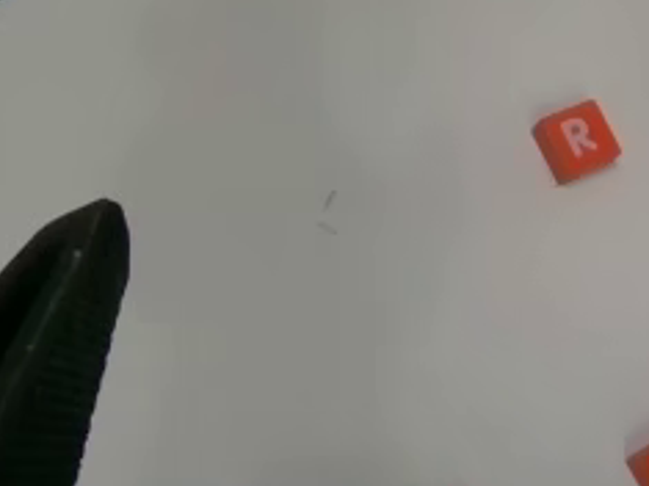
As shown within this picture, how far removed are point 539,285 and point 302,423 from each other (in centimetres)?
12.3

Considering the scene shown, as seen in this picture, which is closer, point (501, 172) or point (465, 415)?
point (465, 415)

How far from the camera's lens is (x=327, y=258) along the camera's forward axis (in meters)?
0.386

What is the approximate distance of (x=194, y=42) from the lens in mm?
406

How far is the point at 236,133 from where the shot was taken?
1.300 feet

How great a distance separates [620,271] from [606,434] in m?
0.075

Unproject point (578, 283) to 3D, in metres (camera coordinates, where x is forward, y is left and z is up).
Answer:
(0.398, -0.116, -0.018)

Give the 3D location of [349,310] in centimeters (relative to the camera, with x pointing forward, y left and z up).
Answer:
(38.0, -1.2, -2.9)

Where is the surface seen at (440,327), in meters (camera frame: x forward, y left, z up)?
(0.383, -0.051, -0.037)

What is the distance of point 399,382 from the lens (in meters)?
0.374

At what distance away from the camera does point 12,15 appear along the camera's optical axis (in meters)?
0.398

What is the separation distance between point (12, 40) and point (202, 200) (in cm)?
10.8

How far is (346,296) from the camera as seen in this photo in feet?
1.253

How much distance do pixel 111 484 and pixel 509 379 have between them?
6.64 inches

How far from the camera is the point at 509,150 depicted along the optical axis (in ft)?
1.352

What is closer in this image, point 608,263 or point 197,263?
point 197,263

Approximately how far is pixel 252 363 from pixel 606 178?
0.614 feet

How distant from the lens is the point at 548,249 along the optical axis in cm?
40.0

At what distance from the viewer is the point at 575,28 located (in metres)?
0.436

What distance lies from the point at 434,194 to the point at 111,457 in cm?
17.6
